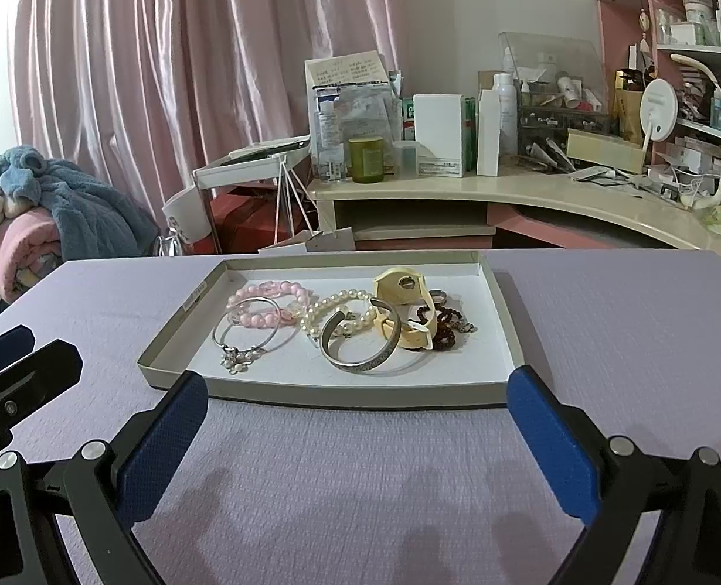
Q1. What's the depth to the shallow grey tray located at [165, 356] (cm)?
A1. 28.6 cm

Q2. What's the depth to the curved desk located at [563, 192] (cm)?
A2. 64.5 cm

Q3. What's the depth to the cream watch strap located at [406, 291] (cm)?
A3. 33.2 cm

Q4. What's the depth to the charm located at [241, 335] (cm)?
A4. 32.3 cm

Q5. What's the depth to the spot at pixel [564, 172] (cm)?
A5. 76.4 cm

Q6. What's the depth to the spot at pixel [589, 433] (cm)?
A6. 7.0 cm

